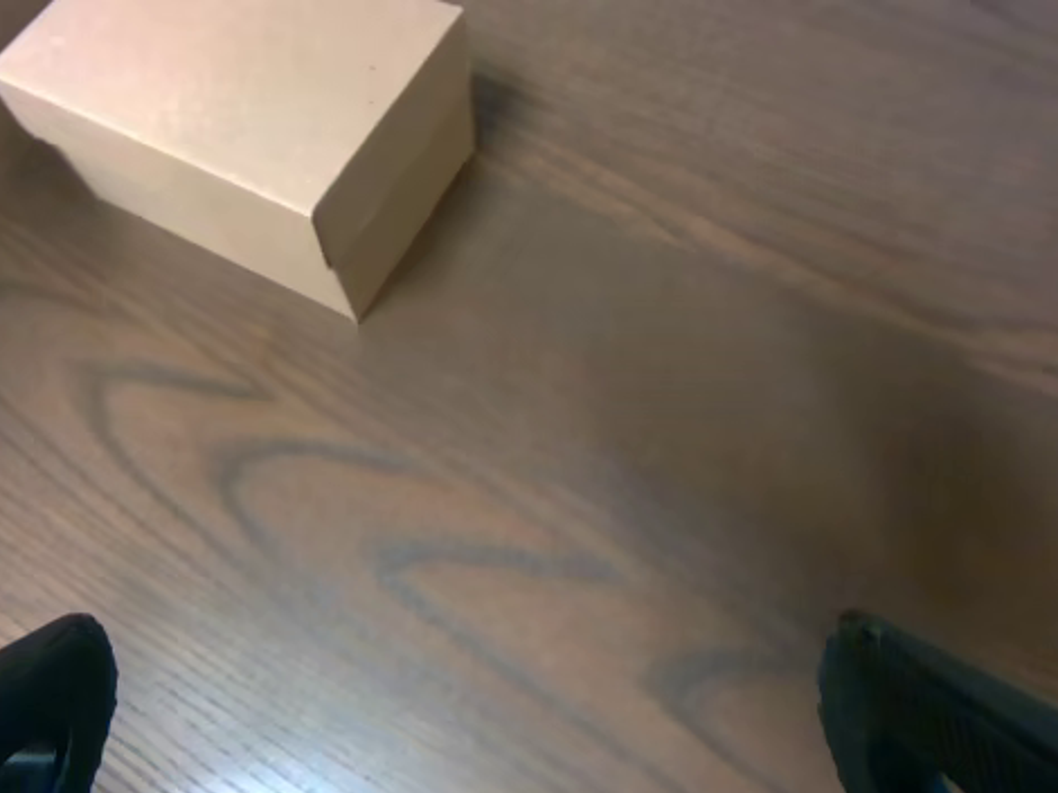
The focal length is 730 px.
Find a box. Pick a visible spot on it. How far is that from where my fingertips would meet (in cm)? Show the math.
Where the fingertips would meet: at (457, 670), depth ≈ 9.5 cm
Box: at (257, 120), depth ≈ 32.4 cm
Forward = object depth - fingertip depth = 32.4 - 9.5 = 22.9 cm
Right of the fingertips ≈ -8.9 cm
Down from the fingertips ≈ -16.0 cm
Straight-line distance = √(forward² + right² + down²) = √(22.9² + (-8.9)² + (-16.0)²) = 29.3 cm
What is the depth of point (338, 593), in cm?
34.6
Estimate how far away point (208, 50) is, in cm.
34.1
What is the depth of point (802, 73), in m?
0.439
